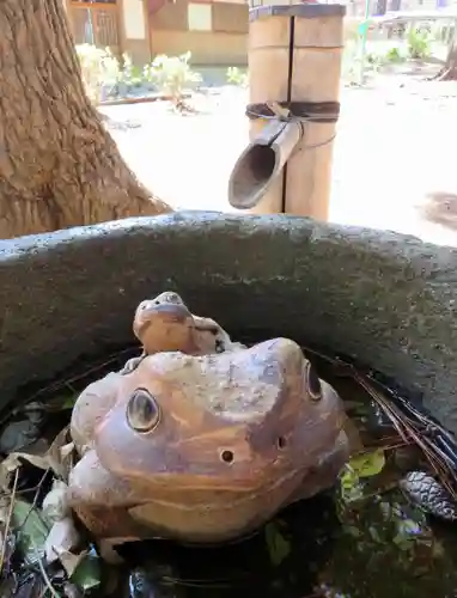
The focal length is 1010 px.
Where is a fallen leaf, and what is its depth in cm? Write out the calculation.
Location: (29, 529)
Edges: (22, 500), (35, 560)
Span in the image = sqrt((35 - 22)^2 + (560 - 500)^2) = 61 px
Real span: about 5.0 cm
Depth = focal length * real span / span in the image = 1010 * 5.0 / 61 = 82.8 cm
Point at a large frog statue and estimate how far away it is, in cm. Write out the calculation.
Location: (202, 433)
Edges: (73, 469), (339, 400)
Span in the image = sqrt((339 - 73)^2 + (469 - 400)^2) = 275 px
Real span: about 19.1 cm
Depth = focal length * real span / span in the image = 1010 * 19.1 / 275 = 70.1 cm
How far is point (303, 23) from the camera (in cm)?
118.7
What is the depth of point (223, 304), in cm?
98.9
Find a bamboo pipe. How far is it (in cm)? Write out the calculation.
Location: (263, 159)
Edges: (235, 207), (288, 115)
Span in the image = sqrt((288 - 235)^2 + (207 - 115)^2) = 106 px
Real span: about 12.6 cm
Depth = focal length * real span / span in the image = 1010 * 12.6 / 106 = 120.1 cm
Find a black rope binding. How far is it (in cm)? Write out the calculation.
Location: (298, 111)
Edges: (245, 111), (339, 111)
Span in the image = 339 - 245 = 94 px
Real span: about 11.6 cm
Depth = focal length * real span / span in the image = 1010 * 11.6 / 94 = 124.6 cm
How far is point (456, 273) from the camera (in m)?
0.861
